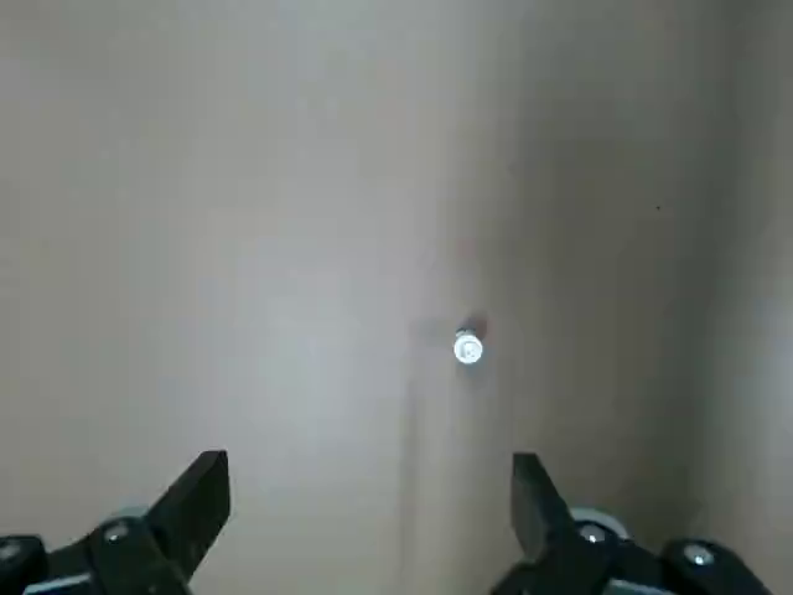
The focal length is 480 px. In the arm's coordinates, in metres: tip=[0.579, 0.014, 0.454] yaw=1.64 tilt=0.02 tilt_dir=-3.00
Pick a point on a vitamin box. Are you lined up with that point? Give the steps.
Vitamin box: at (467, 350)
Going straight down, the gripper lands at: (399, 306)
Gap right in the picture: about 0.081 m
Gap up in the picture: about -0.046 m
Picture right, in the arm's axes = (cos(yaw), sin(yaw)) = (cos(1.64), sin(1.64)) = (-0.069, 0.998)
Picture up, in the arm's axes = (-sin(yaw), cos(yaw)) = (-0.998, -0.069)
Move = gap right * picture right + gap up * picture up = 0.081 * (-0.069, 0.998) + (-0.046) * (-0.998, -0.069) = (0.040, 0.084) m
Goal = tip + move = (0.579, 0.014) + (0.040, 0.084) = (0.619, 0.098) m
Length of the move = sqrt(0.040^2 + 0.084^2) = 0.093 m
Lined up (within 0.02 m)? 0.093 >= 0.02, so no
